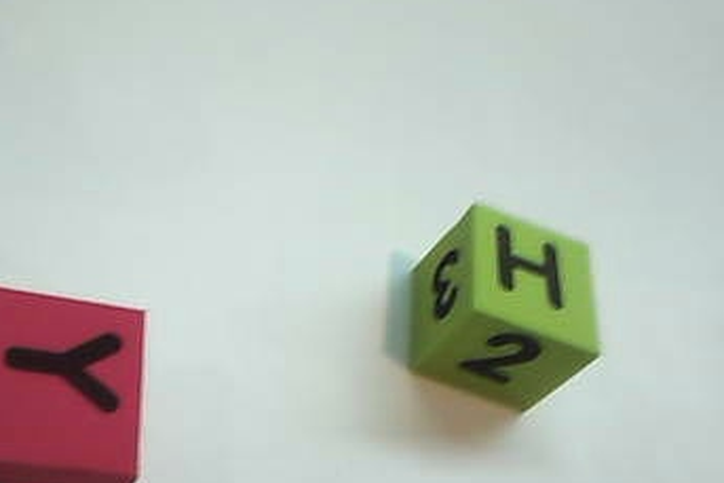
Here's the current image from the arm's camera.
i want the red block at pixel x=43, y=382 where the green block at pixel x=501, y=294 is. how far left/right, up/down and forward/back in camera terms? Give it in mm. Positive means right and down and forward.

(141, -13, 86)

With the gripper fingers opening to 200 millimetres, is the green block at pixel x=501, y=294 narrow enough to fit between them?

yes

